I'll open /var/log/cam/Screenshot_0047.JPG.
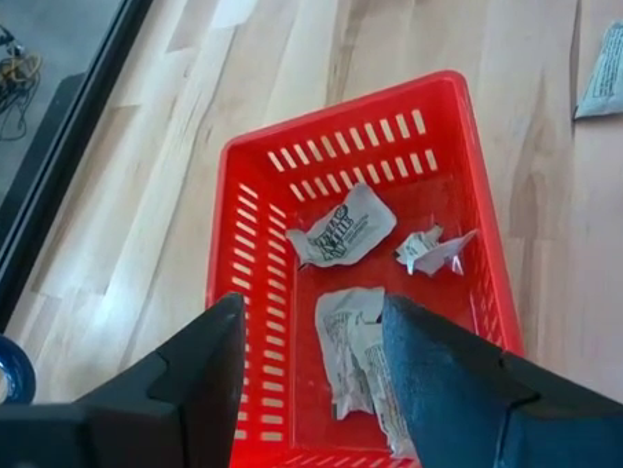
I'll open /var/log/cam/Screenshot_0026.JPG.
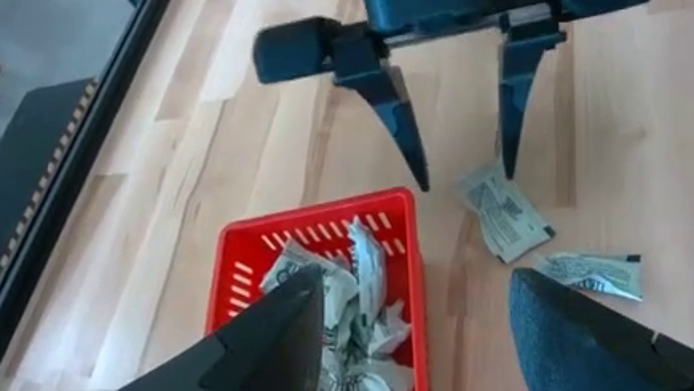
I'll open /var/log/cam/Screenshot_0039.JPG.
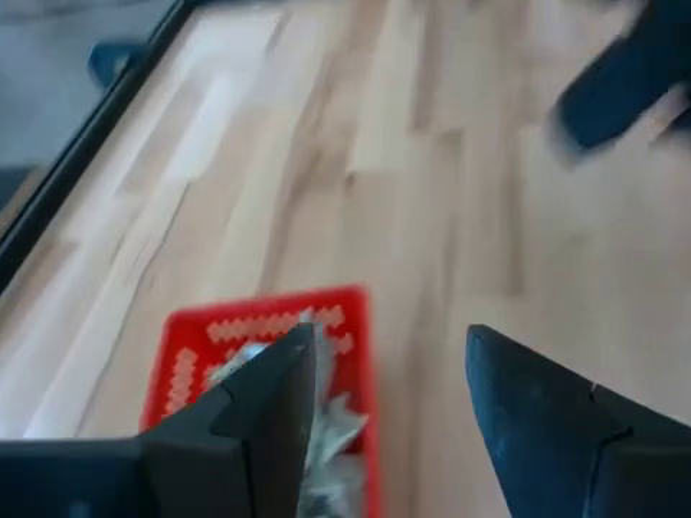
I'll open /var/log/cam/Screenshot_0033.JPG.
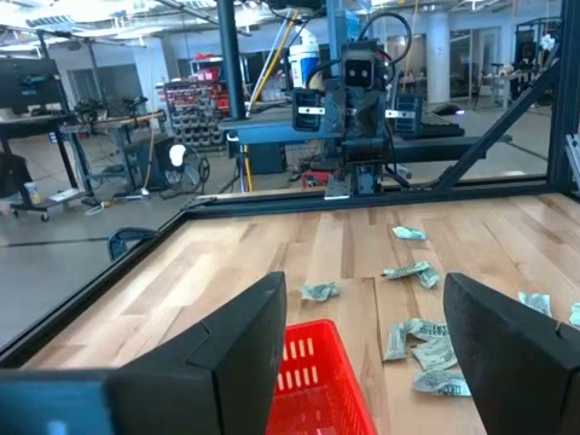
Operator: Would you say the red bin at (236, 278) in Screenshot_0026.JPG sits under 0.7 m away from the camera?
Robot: Yes
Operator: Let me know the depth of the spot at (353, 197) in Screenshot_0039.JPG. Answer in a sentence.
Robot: Its depth is about 0.355 m.
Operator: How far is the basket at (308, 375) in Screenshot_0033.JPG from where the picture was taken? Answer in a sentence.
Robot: The camera is 0.282 m from the basket at (308, 375) in Screenshot_0033.JPG.
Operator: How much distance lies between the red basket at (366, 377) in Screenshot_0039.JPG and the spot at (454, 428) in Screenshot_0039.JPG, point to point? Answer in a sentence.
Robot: I get 0.063 m.
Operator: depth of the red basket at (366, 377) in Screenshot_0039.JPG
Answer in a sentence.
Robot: That's 0.215 m.
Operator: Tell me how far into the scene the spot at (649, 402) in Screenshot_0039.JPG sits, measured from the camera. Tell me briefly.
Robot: 0.227 m, roughly.
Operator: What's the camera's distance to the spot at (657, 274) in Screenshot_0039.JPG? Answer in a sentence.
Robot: I'd say 0.264 m.
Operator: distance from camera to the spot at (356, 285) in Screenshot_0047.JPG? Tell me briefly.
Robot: Around 0.217 m.
